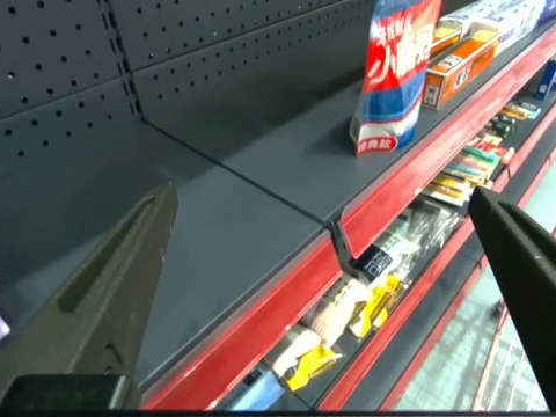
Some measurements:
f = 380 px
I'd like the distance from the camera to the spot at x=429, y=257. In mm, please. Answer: 825 mm.
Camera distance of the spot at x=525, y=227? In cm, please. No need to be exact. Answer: 10 cm.
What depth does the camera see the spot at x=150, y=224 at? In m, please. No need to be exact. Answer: 0.11 m.
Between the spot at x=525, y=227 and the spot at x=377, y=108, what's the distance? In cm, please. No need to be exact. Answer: 28 cm.
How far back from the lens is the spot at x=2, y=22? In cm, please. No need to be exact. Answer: 39 cm.
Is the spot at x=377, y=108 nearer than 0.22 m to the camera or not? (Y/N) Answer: N.
